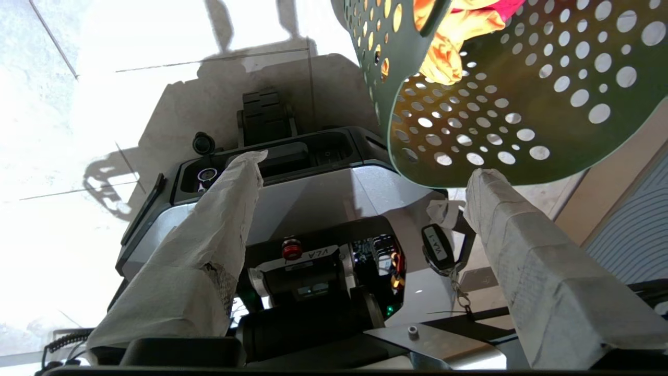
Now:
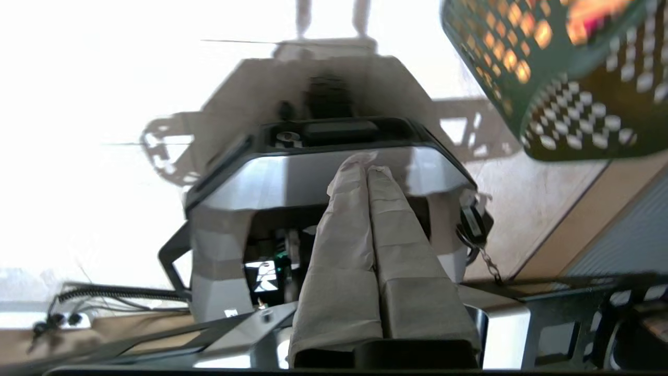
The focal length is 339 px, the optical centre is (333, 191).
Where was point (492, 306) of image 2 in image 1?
[458, 354]
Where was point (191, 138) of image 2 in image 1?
[136, 175]
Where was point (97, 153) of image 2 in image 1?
[44, 205]
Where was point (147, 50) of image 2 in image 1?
[59, 93]
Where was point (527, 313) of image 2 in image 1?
[501, 357]
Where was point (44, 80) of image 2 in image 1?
out of view
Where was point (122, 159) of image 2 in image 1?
[72, 207]
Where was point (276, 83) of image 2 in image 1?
[211, 104]
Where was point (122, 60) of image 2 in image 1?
[36, 108]
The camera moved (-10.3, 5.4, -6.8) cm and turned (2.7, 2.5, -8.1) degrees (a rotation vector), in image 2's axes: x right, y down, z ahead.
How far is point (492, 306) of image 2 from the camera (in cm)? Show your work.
Match in image 1: (458, 354)
Lens distortion: small
Without the rotation = (458, 354) rotated by (-2.7, -2.5, 8.1) degrees = (419, 387)
Shift in y = 387 − 306 = 81 px
Pixels from centre = 387 − 191 = 196 px
Depth = (focal length × move down − pixels from centre × move ahead) / shift = (339 × 5.4 − 196 × (-6.8)) / 81 = (1830.6 − (-1332.8)) / 81 = 3163.4 / 81 = 39.1 cm
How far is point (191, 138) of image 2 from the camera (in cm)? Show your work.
Match in image 1: (136, 175)
Lens distortion: small
Without the rotation = (136, 175) rotated by (-2.7, -2.5, 8.1) degrees = (120, 161)
Shift in x = 120 − 191 = -71 px
Pixels from centre = 120 − 333 = -213 px
Depth = (focal length × move right − pixels from centre × move ahead) / shift = (339 × (-10.3) − (-213) × (-6.8)) / (-71) = (-3491.7 − 1448.4) / (-71) = -4940.1 / (-71) = 69.6 cm
